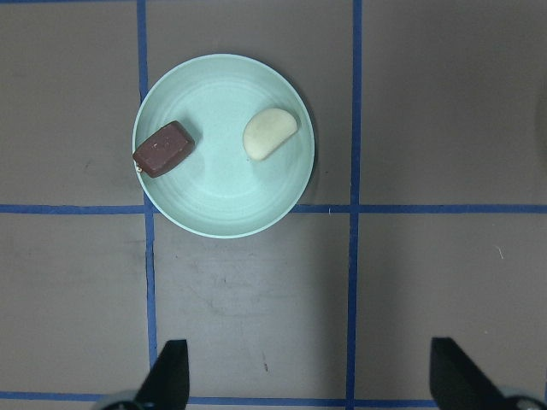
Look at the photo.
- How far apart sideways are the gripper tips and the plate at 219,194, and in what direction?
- left 0.078 metres
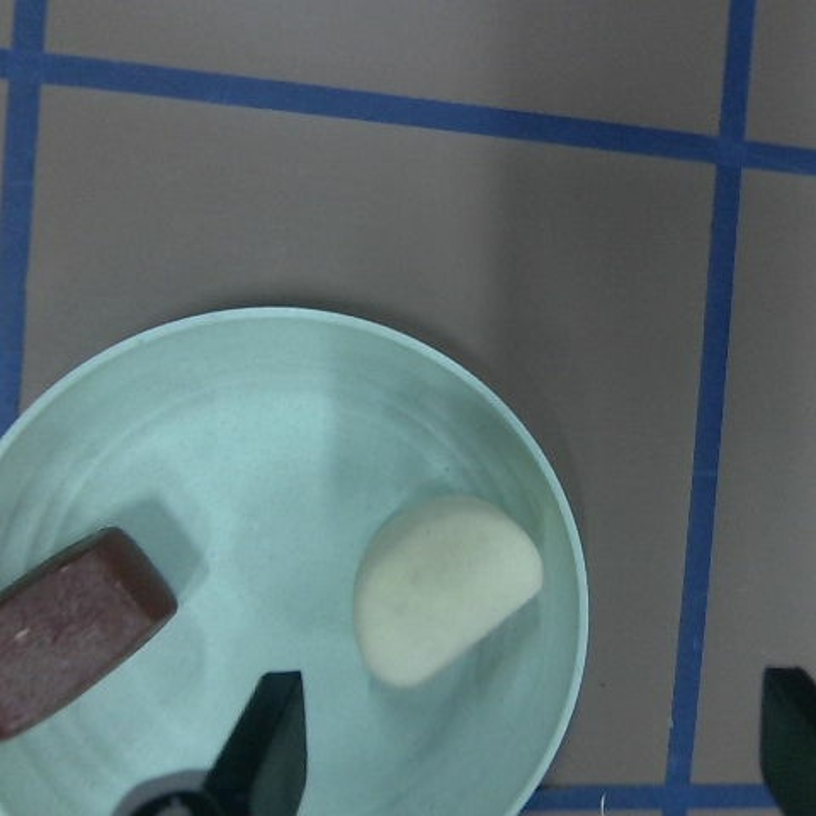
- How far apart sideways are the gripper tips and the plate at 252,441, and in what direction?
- left 0.084 metres
